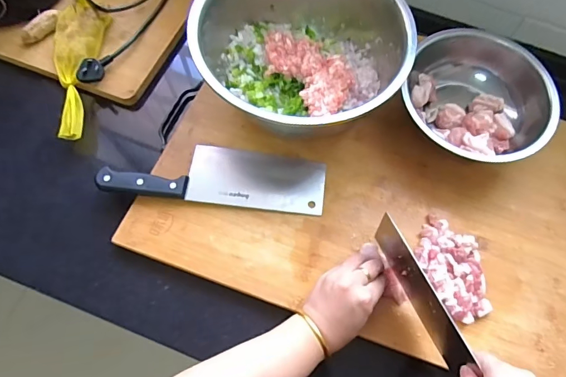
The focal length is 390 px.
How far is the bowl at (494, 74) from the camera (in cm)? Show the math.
Edges: (401, 96), (559, 96)
Physical span ≈ 21.7 cm
Span in the image = 559 − 401 = 158 px
Depth = focal length × physical span ÷ span in the image = 390 × 21.7 ÷ 158 = 53.6 cm
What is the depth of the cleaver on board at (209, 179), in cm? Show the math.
Edges: (103, 166), (324, 193)
Physical span ≈ 28.8 cm
Span in the image = √((324 − 103)² + (193 − 166)²) = 223 px
Depth = focal length × physical span ÷ span in the image = 390 × 28.8 ÷ 223 = 50.4 cm
